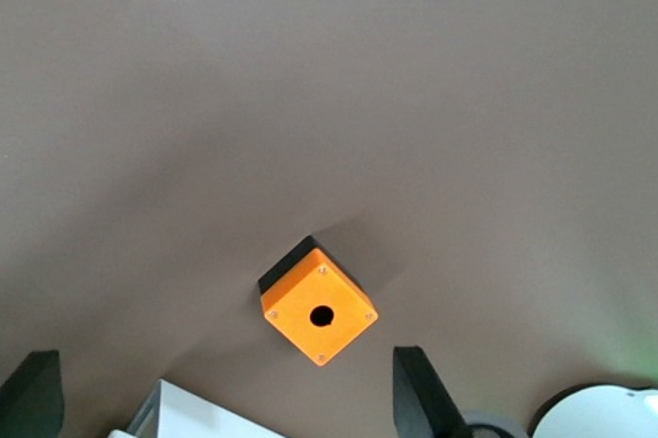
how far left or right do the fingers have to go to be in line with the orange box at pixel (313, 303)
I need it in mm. Right by 57 millimetres.
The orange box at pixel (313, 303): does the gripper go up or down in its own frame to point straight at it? Down.
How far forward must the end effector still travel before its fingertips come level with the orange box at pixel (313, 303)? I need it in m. 0.318 metres.
